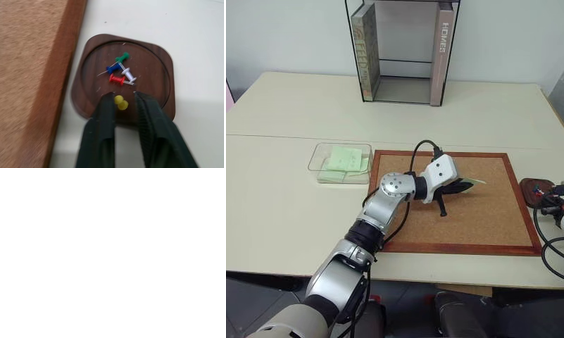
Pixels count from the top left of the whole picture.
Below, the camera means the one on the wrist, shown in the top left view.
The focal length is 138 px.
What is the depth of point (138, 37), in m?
0.160
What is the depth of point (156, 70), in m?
0.129
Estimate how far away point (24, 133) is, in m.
0.091
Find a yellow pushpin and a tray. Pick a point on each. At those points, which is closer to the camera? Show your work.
Yellow pushpin: pixel (121, 103), depth ≈ 10.3 cm
Tray: pixel (158, 70), depth ≈ 13.0 cm
Depths: 10.3 < 13.0
Closer to the camera: yellow pushpin
